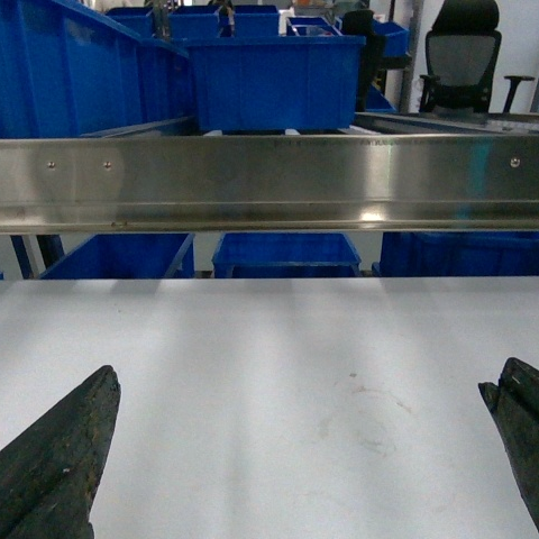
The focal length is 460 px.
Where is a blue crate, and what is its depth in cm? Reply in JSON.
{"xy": [273, 247], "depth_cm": 154.1}
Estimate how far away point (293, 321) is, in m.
0.485
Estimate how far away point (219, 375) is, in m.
0.411
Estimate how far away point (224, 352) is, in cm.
44.1
